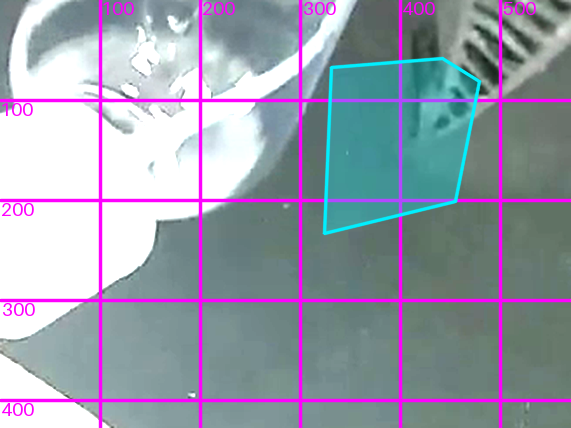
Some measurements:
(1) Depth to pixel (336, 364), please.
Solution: About 255 mm
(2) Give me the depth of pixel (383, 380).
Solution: About 254 mm
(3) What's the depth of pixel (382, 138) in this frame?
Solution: About 201 mm
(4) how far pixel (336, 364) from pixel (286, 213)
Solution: About 60 mm
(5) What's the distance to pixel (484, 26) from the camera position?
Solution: About 103 mm
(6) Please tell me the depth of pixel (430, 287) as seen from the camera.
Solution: About 226 mm
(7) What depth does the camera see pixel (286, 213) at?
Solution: About 224 mm
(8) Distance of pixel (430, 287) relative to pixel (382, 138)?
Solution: About 51 mm
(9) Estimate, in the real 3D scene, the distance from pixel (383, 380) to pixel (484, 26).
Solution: About 170 mm
